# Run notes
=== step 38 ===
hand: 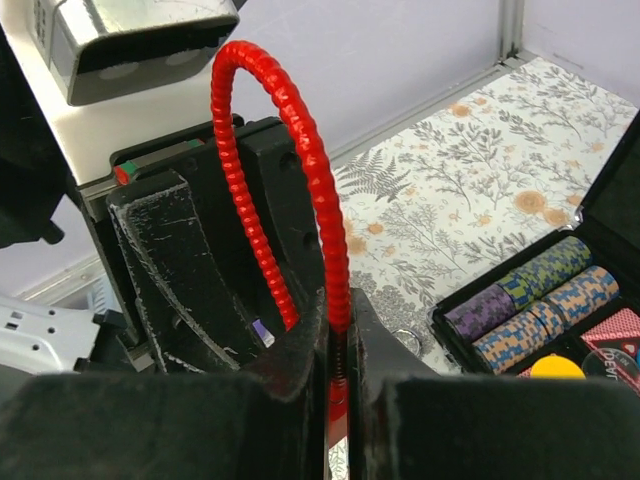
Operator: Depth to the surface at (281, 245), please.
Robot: 0.159 meters
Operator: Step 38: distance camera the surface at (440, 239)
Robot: 0.567 meters
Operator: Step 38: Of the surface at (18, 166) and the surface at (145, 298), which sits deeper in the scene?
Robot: The surface at (18, 166)
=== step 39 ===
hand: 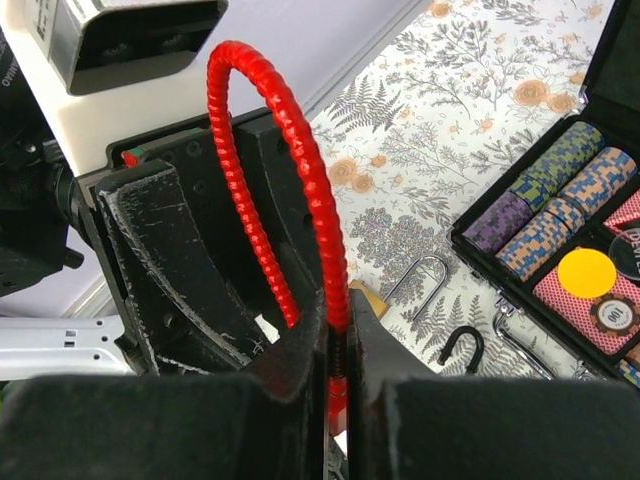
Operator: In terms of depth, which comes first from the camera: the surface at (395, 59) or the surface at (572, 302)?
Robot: The surface at (572, 302)
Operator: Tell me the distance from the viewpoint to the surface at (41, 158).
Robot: 0.185 meters
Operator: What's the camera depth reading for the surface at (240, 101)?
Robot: 0.705 meters
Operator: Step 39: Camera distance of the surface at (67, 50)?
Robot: 0.114 meters
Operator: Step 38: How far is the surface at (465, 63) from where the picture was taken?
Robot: 0.801 meters
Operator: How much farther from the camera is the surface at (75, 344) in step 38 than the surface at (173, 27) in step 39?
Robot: 0.283 meters
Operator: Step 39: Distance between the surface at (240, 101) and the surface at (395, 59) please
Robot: 0.253 meters
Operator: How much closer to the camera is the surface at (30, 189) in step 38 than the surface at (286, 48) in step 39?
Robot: 0.476 meters
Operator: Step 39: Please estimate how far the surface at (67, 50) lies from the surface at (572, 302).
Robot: 0.435 meters
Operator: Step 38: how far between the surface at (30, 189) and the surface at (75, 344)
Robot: 0.238 meters
